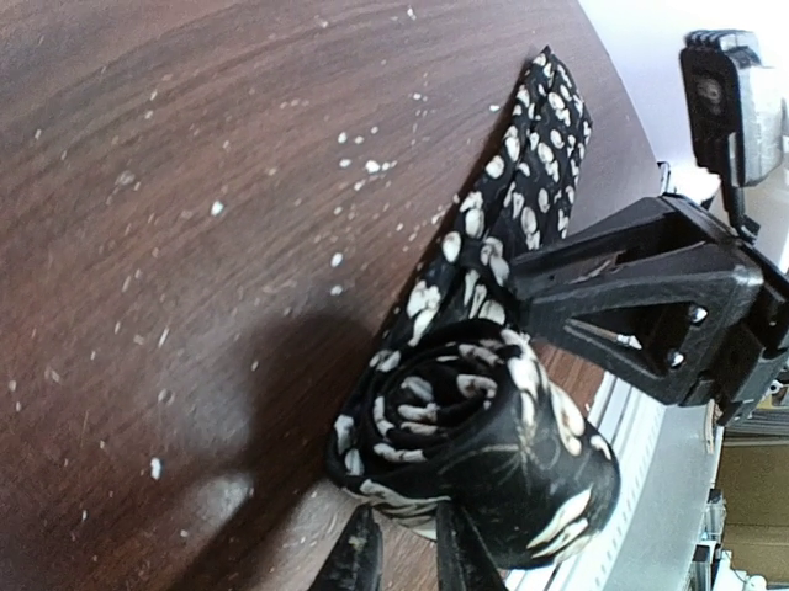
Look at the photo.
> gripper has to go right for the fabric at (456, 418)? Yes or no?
Yes
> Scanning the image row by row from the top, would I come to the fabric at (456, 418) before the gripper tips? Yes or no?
Yes
